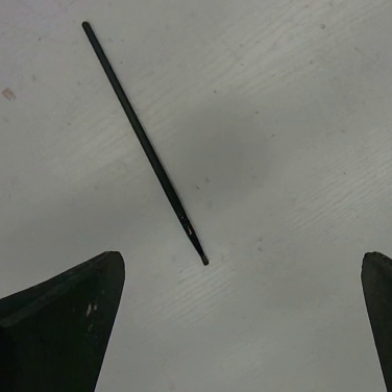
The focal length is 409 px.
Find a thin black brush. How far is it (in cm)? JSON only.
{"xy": [145, 142], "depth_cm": 25.0}
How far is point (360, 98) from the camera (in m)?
0.255
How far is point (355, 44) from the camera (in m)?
0.246
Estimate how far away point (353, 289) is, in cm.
28.8
